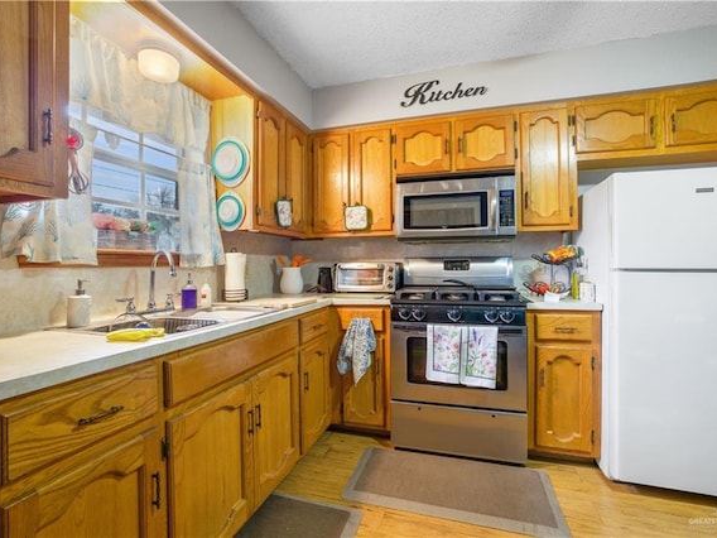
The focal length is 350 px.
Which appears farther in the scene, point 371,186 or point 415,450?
point 371,186

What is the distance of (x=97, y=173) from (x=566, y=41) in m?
2.69

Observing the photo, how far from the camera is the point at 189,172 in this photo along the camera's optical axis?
6.56ft

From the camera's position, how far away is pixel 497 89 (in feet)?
7.78

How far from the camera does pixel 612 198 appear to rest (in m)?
1.81

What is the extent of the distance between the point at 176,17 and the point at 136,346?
4.43 ft

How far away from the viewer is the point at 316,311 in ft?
6.92

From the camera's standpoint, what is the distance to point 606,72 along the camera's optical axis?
7.21ft

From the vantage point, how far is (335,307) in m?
2.34

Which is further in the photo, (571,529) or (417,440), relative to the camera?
(417,440)

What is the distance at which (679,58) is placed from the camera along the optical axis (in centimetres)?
209

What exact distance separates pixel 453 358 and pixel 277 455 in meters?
1.08

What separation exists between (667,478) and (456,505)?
1038 millimetres

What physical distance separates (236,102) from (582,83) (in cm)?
216

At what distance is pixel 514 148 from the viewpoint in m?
2.38

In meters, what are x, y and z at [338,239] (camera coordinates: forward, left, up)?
(2.99, 0.17, 0.25)

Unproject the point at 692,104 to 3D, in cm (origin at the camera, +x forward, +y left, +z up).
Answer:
(213, -200, 99)

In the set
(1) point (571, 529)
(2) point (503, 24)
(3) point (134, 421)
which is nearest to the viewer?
(3) point (134, 421)

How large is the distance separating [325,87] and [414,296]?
5.67 ft

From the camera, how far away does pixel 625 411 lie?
1.77 metres

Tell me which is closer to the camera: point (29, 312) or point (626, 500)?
point (29, 312)

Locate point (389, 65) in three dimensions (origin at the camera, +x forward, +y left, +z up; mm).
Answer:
(2417, -211, 1393)

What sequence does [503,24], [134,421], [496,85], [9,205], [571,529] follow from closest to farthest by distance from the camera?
[134,421] → [9,205] → [571,529] → [503,24] → [496,85]
